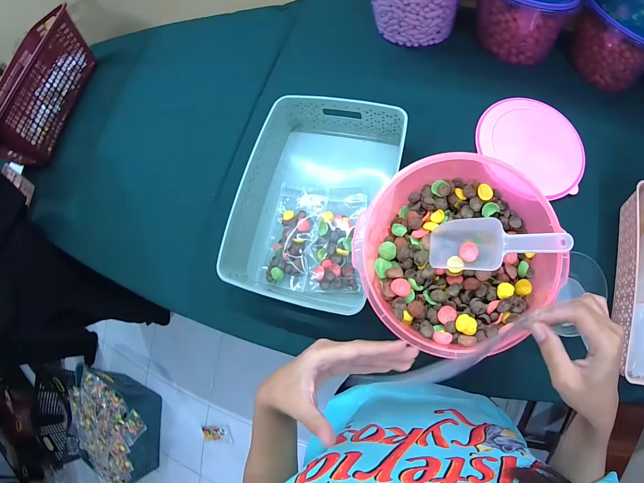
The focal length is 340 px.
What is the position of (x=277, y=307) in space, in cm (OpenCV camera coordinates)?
(-7.2, 10.5, 52.5)

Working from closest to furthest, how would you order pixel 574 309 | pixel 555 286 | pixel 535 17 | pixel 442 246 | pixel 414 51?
1. pixel 574 309
2. pixel 555 286
3. pixel 442 246
4. pixel 535 17
5. pixel 414 51

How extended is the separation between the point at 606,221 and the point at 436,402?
406 mm

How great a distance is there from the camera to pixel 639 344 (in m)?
0.298

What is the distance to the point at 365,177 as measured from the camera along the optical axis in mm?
533

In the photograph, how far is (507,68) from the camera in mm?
513

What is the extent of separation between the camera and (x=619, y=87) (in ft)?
1.361

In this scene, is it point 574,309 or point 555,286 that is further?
point 555,286

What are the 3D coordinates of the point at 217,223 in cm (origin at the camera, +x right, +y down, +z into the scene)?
(-19.1, -3.0, 58.8)

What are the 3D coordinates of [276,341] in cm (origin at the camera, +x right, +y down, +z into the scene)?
(-7.7, 16.0, 51.9)

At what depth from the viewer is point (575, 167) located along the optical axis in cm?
42.7

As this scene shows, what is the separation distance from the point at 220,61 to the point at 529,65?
710 millimetres

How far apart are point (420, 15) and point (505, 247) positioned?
1.533 ft

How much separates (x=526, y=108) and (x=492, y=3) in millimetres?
206

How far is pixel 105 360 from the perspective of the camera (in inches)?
60.20

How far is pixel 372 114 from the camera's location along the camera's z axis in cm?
50.4

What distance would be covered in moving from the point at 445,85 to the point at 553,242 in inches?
15.69

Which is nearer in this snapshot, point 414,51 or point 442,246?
point 442,246

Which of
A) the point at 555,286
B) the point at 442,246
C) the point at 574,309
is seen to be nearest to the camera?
the point at 574,309

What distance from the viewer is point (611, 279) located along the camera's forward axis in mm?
376

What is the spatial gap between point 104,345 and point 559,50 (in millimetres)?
2260

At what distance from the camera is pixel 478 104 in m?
0.504
